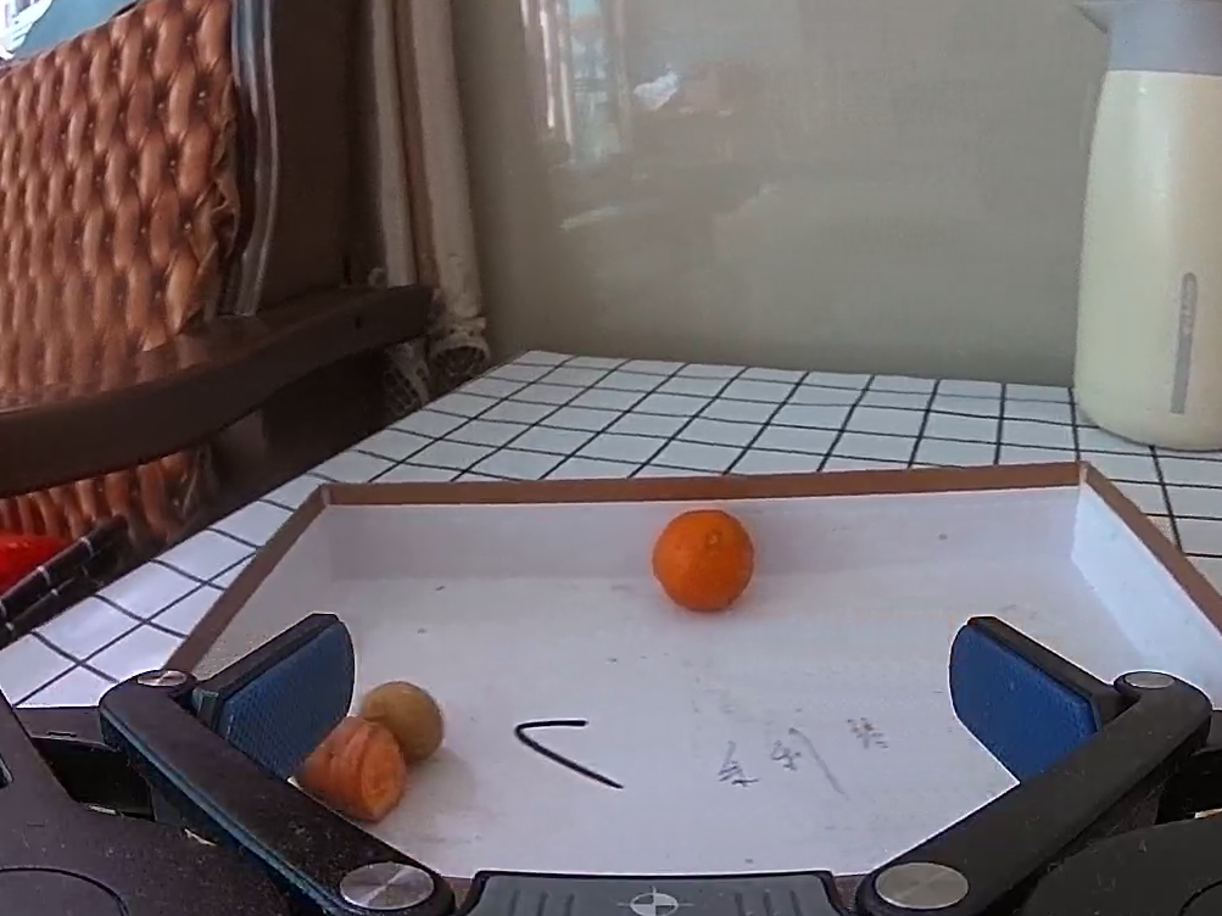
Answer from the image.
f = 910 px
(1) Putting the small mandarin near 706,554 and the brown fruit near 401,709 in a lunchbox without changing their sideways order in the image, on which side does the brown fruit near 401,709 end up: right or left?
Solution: Left
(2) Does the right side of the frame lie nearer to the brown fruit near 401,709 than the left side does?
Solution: No
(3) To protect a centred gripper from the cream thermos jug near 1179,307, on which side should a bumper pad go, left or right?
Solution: Right
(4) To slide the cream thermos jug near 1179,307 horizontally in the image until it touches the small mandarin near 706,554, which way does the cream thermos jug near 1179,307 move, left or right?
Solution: Left
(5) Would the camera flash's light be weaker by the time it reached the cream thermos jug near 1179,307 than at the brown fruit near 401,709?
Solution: Yes
